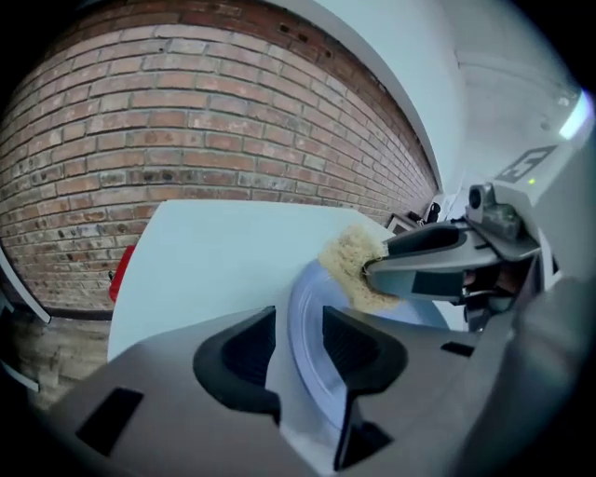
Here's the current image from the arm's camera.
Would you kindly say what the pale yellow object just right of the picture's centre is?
It is a sponge.

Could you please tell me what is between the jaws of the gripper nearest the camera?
The rim of a bluish plate

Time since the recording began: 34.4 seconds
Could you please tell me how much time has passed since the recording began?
34.4 seconds

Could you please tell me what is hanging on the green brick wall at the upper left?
The brick wall is reddish-brown rather than green, and nothing is hanging on that part of it.

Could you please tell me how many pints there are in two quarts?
Four pints

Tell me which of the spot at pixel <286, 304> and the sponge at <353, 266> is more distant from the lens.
the spot at pixel <286, 304>

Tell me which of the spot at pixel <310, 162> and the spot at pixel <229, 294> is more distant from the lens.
the spot at pixel <310, 162>

